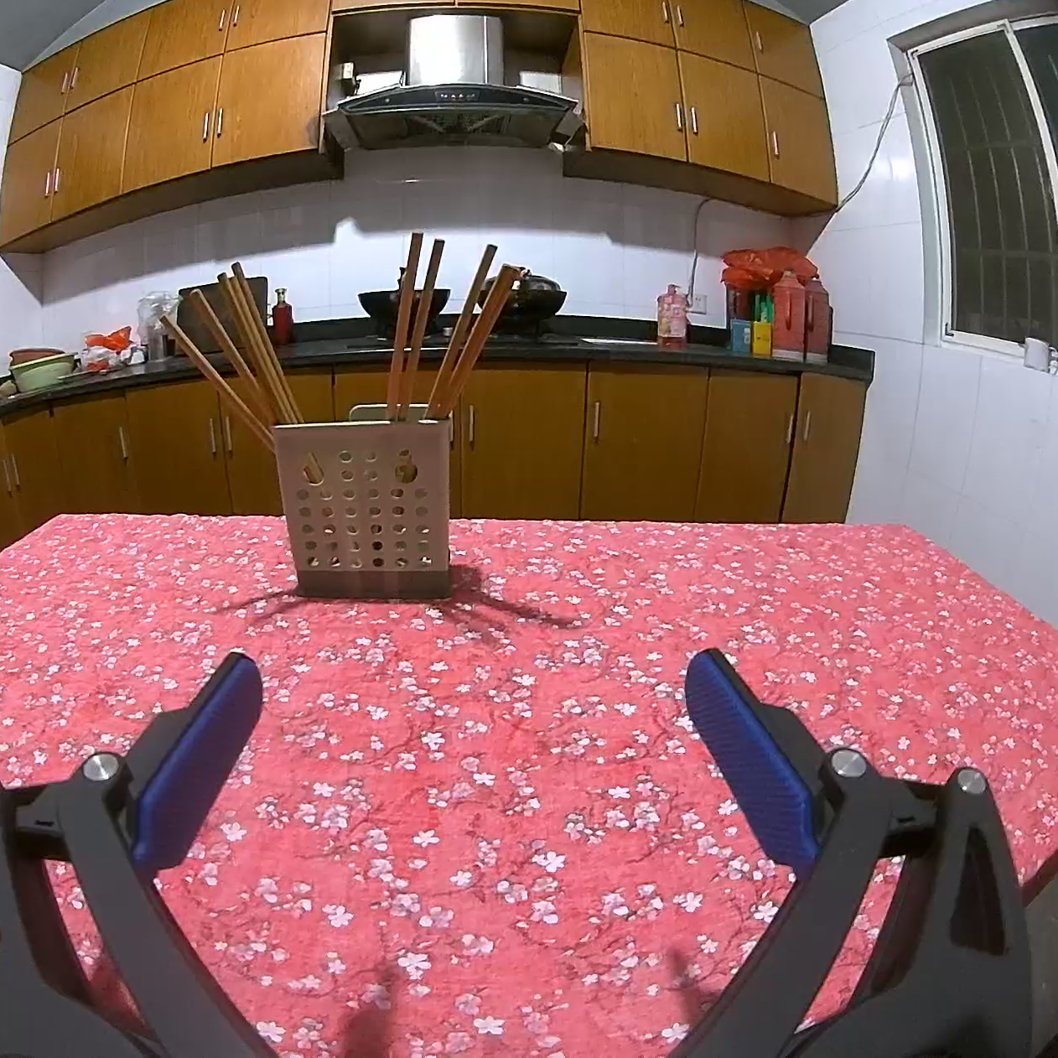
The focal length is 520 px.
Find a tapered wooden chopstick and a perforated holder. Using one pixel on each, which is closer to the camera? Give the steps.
Tapered wooden chopstick: pixel (442, 386), depth ≈ 34.6 cm
Perforated holder: pixel (367, 530), depth ≈ 39.0 cm
Comparison: 34.6 < 39.0
Closer: tapered wooden chopstick
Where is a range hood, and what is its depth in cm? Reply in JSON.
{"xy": [456, 98], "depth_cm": 127.0}
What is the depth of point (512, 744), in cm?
26.2
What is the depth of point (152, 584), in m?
0.410
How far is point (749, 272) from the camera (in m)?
1.739
